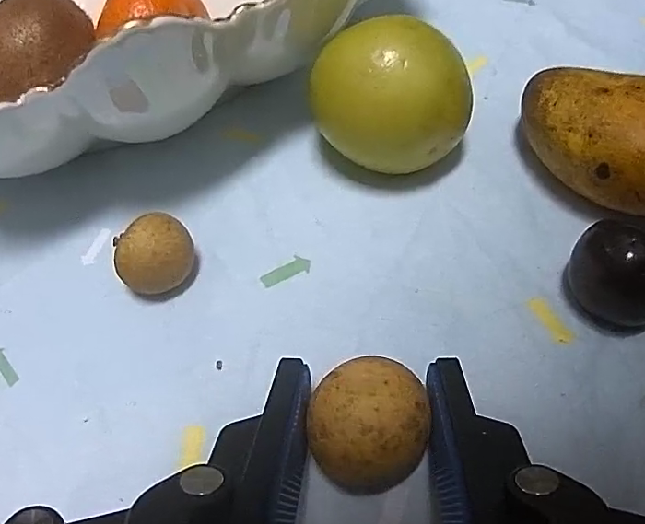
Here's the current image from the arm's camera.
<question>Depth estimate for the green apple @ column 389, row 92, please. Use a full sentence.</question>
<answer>The depth of the green apple @ column 389, row 92 is 5.7 inches.</answer>
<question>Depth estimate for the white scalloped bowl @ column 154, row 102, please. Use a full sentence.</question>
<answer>The depth of the white scalloped bowl @ column 154, row 102 is 5.7 inches.</answer>
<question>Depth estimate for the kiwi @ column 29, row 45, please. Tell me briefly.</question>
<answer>The depth of the kiwi @ column 29, row 45 is 5.9 inches.</answer>
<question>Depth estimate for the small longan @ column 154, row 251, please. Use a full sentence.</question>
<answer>The depth of the small longan @ column 154, row 251 is 5.8 inches.</answer>
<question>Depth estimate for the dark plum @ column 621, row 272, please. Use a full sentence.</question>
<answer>The depth of the dark plum @ column 621, row 272 is 4.7 inches.</answer>
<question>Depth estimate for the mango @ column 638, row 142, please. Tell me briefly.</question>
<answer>The depth of the mango @ column 638, row 142 is 5.1 inches.</answer>
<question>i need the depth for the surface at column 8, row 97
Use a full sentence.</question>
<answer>The surface at column 8, row 97 sits 6.0 inches from the camera.</answer>
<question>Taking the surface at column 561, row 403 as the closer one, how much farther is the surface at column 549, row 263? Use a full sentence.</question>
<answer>From the camera, the surface at column 549, row 263 is more distant than the surface at column 561, row 403 by 0.9 inches.</answer>
